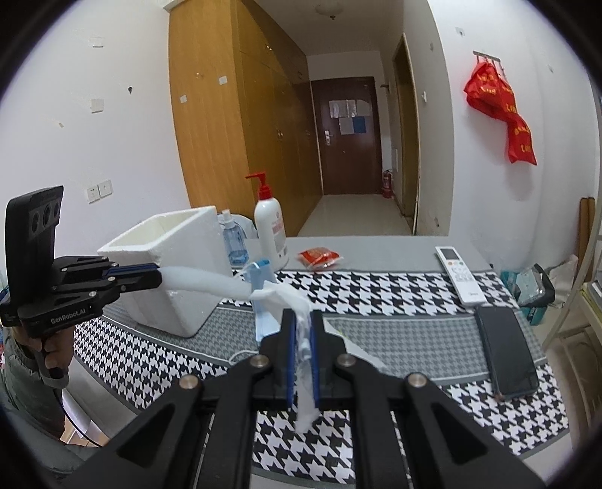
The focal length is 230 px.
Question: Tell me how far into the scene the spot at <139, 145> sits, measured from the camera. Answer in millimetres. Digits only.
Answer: 1085

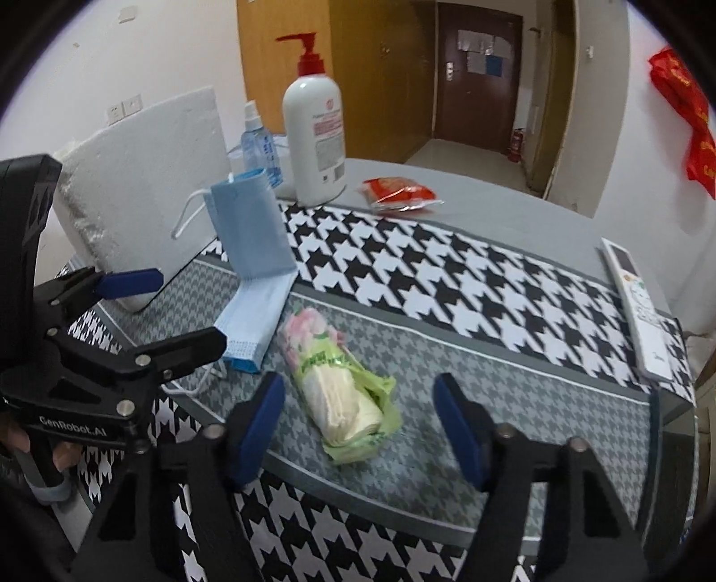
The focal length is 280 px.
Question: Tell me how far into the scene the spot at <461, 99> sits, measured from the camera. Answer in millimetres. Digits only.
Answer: 2511

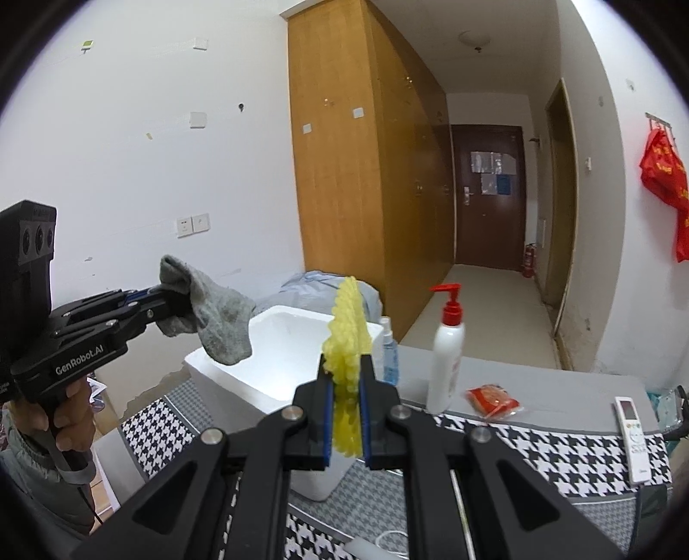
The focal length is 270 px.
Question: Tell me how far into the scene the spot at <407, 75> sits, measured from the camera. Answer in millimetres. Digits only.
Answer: 1501

